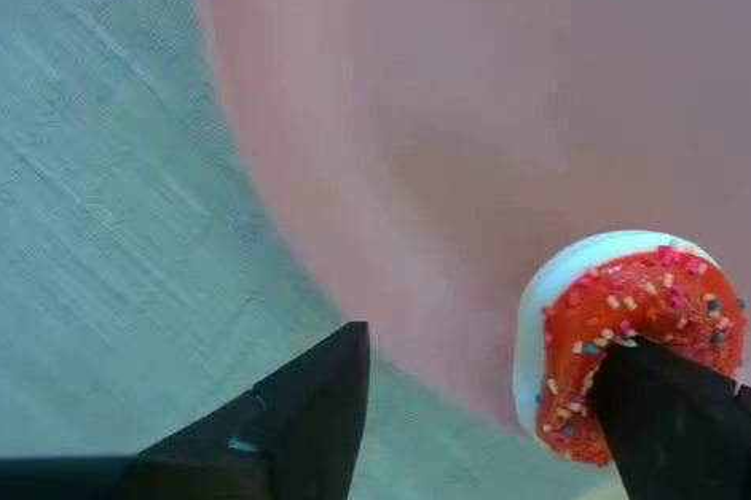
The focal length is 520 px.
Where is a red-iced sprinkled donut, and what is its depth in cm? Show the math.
Pixel: (632, 285)
Edge pixels: (518, 405), (715, 264)
Apparent size = √((715 - 518)² + (405 - 264)²) = 242 px
Physical size ≈ 4.5 cm
Depth = focal length × physical size / apparent size = 520 × 4.5 / 242 = 9.7 cm
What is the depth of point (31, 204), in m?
0.16
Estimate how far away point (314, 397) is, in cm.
7.1
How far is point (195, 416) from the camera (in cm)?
17.4
